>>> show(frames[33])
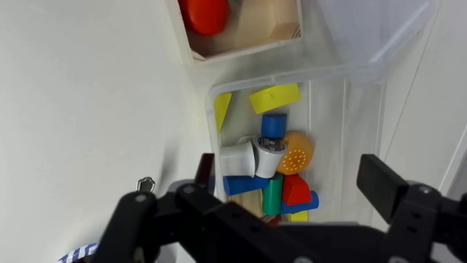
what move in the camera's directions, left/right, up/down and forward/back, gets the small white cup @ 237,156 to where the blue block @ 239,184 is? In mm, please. right by 2, then down by 42, then forward by 16
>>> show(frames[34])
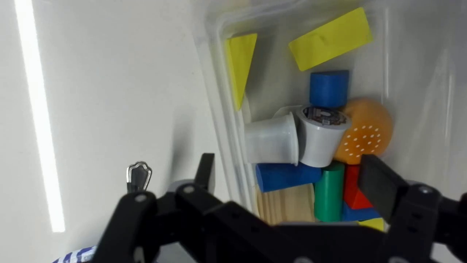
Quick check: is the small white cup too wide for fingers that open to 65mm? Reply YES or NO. NO
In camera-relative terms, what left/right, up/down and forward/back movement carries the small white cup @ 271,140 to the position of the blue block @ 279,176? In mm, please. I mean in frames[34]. right by 9, then down by 35, then forward by 13
